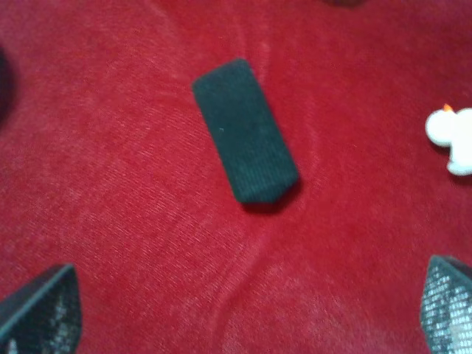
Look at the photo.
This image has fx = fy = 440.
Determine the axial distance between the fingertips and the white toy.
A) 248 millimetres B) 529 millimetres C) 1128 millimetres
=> A
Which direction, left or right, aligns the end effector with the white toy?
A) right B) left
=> A
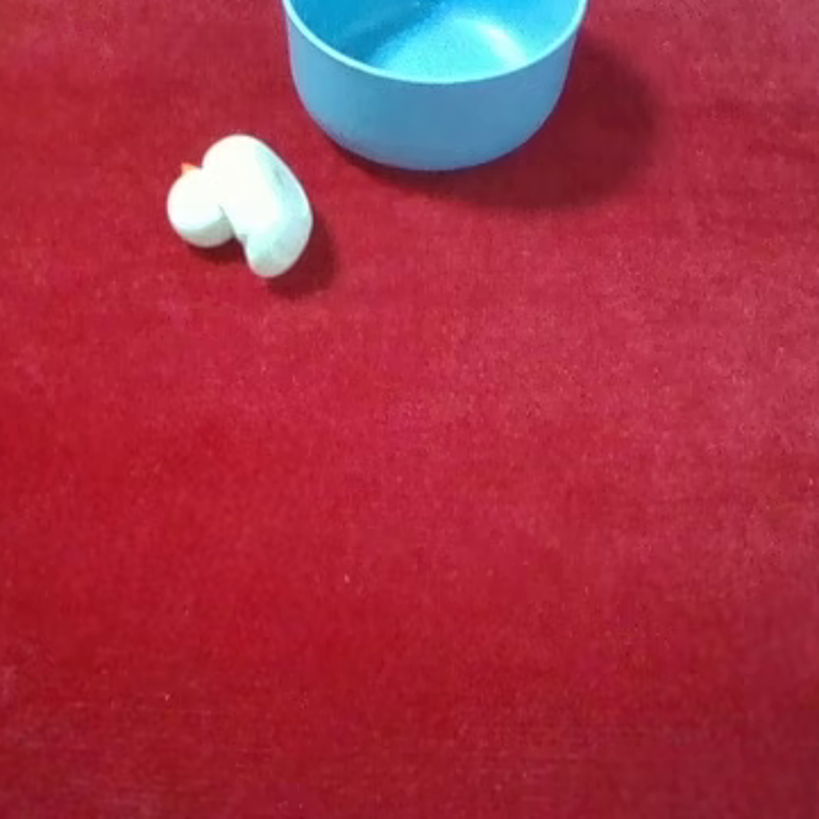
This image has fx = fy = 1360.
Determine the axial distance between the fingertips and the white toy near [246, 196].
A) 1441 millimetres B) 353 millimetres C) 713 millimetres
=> B
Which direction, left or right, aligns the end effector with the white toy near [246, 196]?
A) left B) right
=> A
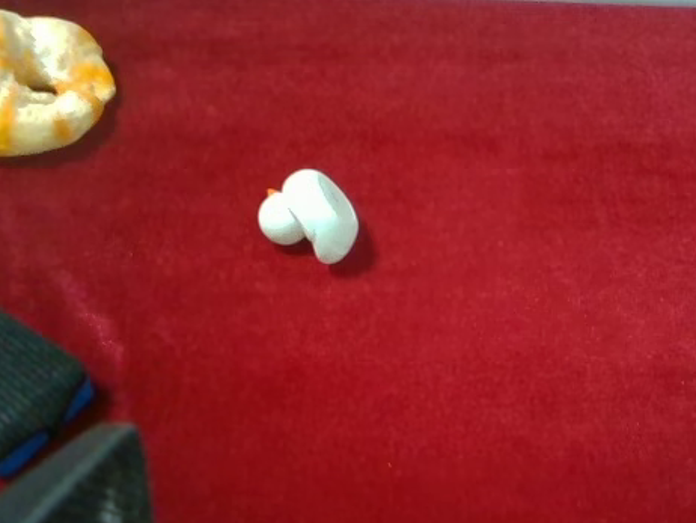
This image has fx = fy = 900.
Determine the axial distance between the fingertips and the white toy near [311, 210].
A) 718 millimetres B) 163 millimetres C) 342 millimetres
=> C
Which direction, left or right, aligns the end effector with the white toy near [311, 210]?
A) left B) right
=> A
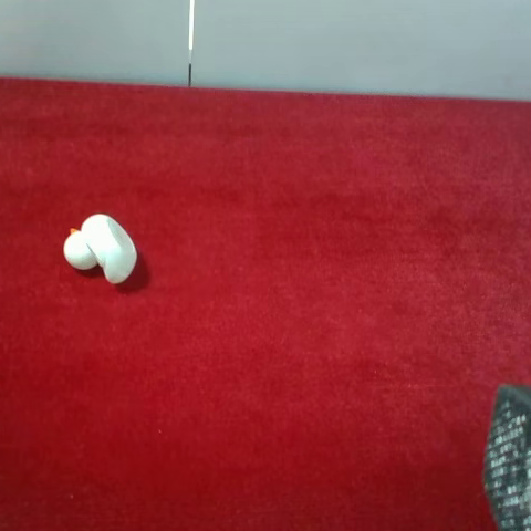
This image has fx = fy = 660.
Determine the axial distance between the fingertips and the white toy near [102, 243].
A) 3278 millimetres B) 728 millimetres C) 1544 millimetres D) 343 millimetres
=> D
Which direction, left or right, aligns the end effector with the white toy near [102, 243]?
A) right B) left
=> B
